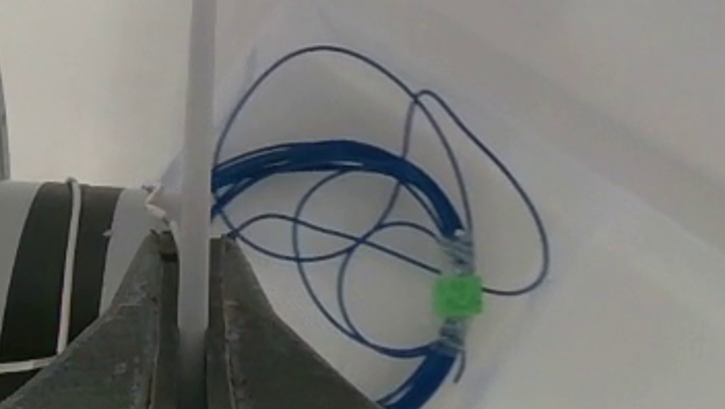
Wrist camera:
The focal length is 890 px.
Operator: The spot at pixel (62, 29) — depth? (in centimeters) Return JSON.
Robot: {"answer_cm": 39.1}
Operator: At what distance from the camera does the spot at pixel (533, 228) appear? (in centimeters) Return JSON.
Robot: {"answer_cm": 39.9}
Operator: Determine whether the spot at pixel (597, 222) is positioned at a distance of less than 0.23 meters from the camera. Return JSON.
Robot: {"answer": false}
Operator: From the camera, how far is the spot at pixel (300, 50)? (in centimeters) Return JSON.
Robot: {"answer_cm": 40.2}
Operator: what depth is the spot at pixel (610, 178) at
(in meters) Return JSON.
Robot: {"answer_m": 0.407}
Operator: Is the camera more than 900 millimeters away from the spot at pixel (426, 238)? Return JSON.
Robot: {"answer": false}
